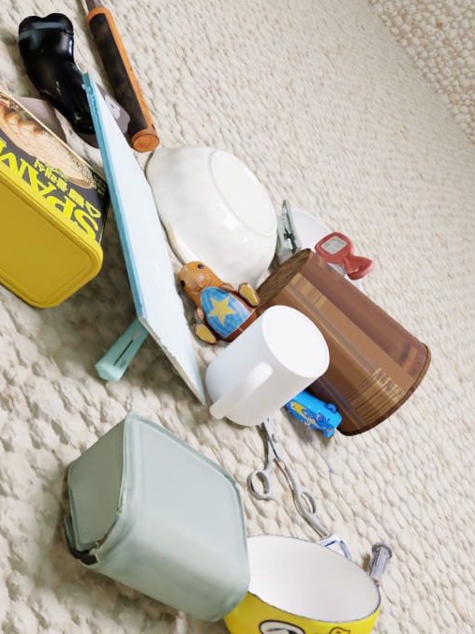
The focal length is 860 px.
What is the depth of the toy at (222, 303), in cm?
85.1
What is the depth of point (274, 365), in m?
0.725
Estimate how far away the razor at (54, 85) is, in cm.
81.0
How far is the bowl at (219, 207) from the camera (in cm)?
94.6
